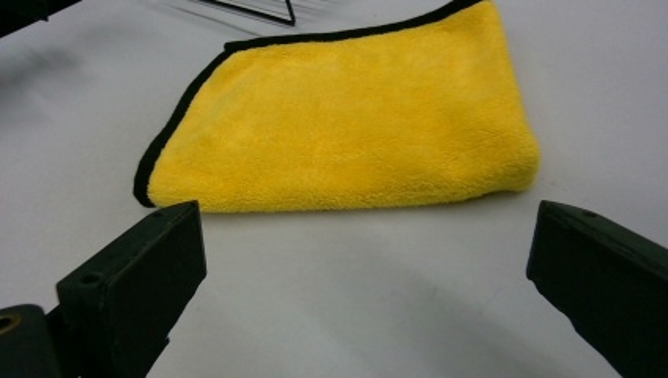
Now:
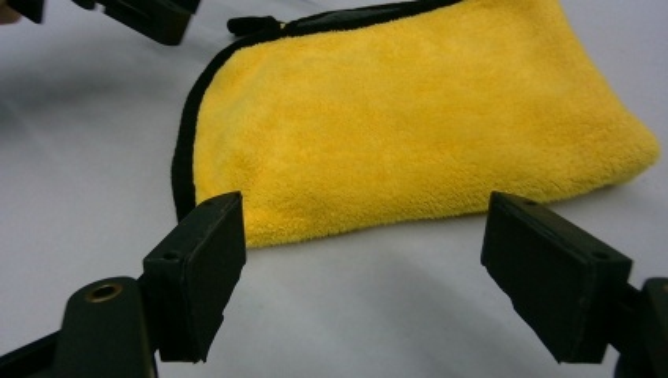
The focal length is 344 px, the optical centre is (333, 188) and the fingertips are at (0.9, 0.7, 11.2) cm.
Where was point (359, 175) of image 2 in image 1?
[289, 161]
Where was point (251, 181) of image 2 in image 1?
[209, 154]
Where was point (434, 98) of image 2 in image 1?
[373, 102]
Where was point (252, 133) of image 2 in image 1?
[222, 122]
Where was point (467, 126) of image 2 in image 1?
[390, 126]
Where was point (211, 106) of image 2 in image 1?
[204, 97]
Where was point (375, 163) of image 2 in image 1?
[307, 153]
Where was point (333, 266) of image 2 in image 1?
[263, 245]
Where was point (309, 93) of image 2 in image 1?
[277, 93]
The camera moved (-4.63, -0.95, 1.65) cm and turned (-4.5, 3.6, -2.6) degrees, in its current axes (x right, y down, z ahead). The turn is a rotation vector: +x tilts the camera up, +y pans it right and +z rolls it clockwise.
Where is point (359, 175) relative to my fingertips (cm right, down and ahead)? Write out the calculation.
Same point in image 1: (289, 161)
Lens distortion: small
With the camera's turn undone = (289, 161) rotated by (4.5, -3.6, 2.6) degrees = (268, 131)
Parallax in x = 268 - 359 = -91 px
Pixels from centre = 268 - 333 = -65 px
Depth = (focal length × move right - pixels from centre × move ahead) / parallax = (344 × (-4.63) - (-65) × 1.65) / (-91) = (-1592.72 - (-107.25)) / (-91) = -1485.47 / (-91) = 16.3 cm
Right of the camera = (x - centre x) × depth / focal length = (359 - 333) × 16.3 / 344 = 1.2 cm
Down from the camera = (y - centre y) × depth / focal length = (175 - 188) × 16.3 / 344 = -0.6 cm
Offset = (right, down, depth) - fingertips = (1.2, -0.6, 16.3) - (0.9, 0.7, 11.2) = (0.3, -1.3, 5.1) cm
Would closing now pinch that exact spot? no
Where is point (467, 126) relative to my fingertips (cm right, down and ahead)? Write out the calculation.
Same point in image 1: (390, 126)
Lens distortion: small
With the camera's turn undone = (390, 126) rotated by (4.5, -3.6, 2.6) degrees = (372, 101)
Parallax in x = 372 - 467 = -95 px
Pixels from centre = 372 - 333 = 39 px
Depth = (focal length × move right - pixels from centre × move ahead) / parallax = (344 × (-4.63) - 39 × 1.65) / (-95) = (-1592.72 - 64.35) / (-95) = -1657.07 / (-95) = 17.4 cm
Right of the camera = (x - centre x) × depth / focal length = (467 - 333) × 17.4 / 344 = 6.8 cm
Down from the camera = (y - centre y) × depth / focal length = (126 - 188) × 17.4 / 344 = -3.1 cm
Offset = (right, down, depth) - fingertips = (6.8, -3.1, 17.4) - (0.9, 0.7, 11.2) = (5.9, -3.8, 6.2) cm
Would closing now pinch that exact spot? no
